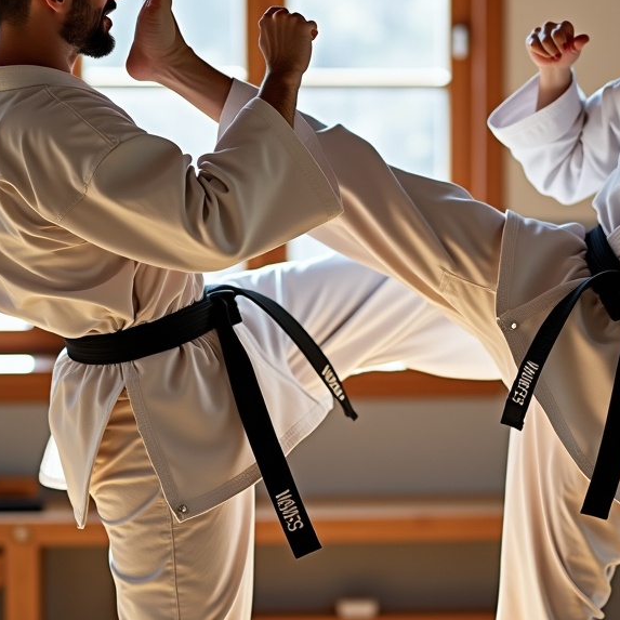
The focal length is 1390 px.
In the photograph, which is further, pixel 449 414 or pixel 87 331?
pixel 449 414

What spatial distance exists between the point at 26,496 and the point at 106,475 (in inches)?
59.0

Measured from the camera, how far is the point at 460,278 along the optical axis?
2.19m

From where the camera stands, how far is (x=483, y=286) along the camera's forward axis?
2198mm

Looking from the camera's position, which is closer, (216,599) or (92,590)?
(216,599)

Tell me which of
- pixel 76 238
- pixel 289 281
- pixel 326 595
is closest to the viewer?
pixel 76 238

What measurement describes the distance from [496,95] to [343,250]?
65.2 inches

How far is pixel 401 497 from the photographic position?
12.3ft

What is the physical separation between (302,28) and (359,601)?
6.34 feet

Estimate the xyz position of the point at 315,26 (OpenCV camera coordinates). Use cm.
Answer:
(1, -41, 203)

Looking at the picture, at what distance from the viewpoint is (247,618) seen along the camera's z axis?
2222mm

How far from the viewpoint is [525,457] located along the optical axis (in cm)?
231

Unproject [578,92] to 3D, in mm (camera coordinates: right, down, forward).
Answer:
(474, -384, 2461)

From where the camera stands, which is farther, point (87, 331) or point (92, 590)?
point (92, 590)

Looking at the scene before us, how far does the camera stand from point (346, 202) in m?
2.16

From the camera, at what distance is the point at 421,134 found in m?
3.91

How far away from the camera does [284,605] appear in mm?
3725

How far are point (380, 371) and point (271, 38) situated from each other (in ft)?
6.17

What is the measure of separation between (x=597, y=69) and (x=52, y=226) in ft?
6.99

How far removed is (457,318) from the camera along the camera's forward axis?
7.47 ft

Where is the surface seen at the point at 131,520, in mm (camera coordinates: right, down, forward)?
(-271, 321, 2119)

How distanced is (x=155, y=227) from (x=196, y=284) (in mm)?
339

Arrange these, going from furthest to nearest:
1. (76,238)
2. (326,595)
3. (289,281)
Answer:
(326,595) → (289,281) → (76,238)
